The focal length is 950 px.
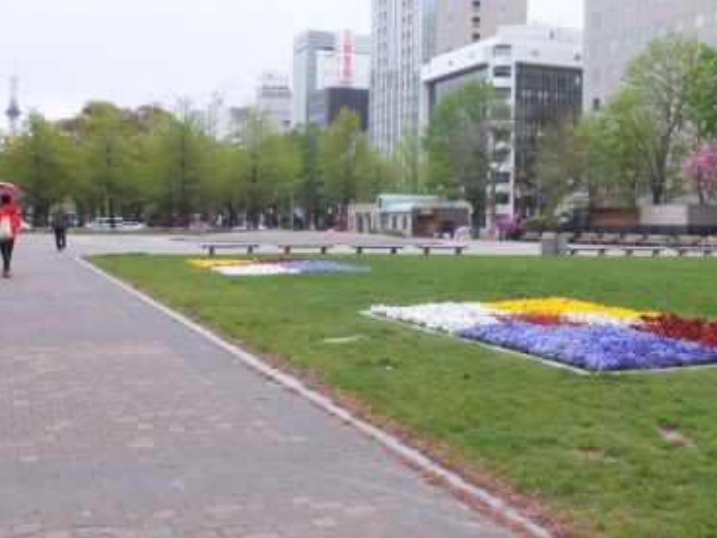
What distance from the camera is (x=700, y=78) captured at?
5415 cm

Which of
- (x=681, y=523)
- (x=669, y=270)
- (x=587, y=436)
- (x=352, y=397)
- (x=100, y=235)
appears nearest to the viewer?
(x=681, y=523)

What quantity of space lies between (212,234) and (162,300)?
4874 cm

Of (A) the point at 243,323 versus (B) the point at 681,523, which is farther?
(A) the point at 243,323

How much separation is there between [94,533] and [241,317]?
27.8 ft

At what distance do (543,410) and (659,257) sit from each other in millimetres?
28506

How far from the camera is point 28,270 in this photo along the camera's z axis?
925 inches

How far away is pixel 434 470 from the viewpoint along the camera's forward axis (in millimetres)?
5965

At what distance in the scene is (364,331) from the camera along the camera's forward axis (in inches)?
466

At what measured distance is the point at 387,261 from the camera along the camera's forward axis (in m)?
28.0

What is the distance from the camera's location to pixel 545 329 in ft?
36.6

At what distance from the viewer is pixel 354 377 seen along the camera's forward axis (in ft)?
28.8

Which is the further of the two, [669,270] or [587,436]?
[669,270]

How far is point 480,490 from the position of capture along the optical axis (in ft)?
18.3

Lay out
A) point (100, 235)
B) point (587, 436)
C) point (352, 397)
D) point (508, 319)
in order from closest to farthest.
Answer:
point (587, 436)
point (352, 397)
point (508, 319)
point (100, 235)

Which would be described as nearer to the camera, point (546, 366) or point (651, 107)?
point (546, 366)

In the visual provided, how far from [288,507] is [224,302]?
33.8 feet

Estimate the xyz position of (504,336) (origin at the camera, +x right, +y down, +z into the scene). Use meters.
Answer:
(1.64, 0.76, 10.74)

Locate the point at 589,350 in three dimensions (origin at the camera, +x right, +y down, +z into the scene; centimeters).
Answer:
(232, 81, 958)

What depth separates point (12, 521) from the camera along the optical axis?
5.09 m

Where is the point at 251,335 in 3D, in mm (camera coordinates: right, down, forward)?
(-1292, 793, 11667)

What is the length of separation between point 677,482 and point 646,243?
45.3m

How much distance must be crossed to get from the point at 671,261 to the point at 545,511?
27.1 meters
